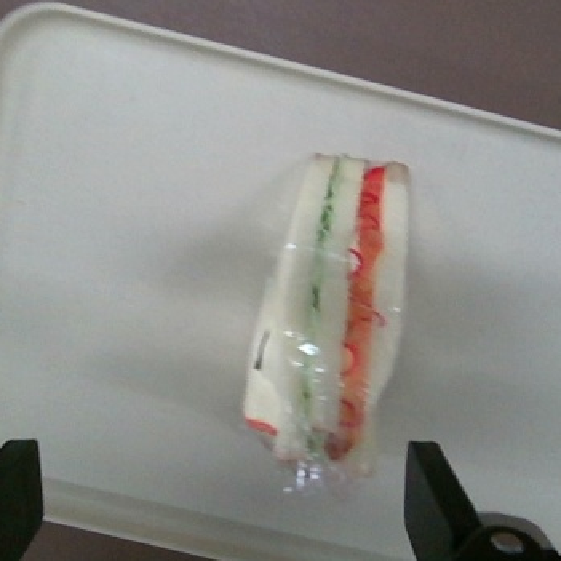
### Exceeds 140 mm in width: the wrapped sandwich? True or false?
false

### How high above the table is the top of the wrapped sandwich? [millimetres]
88 mm

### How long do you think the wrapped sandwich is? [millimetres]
140 mm

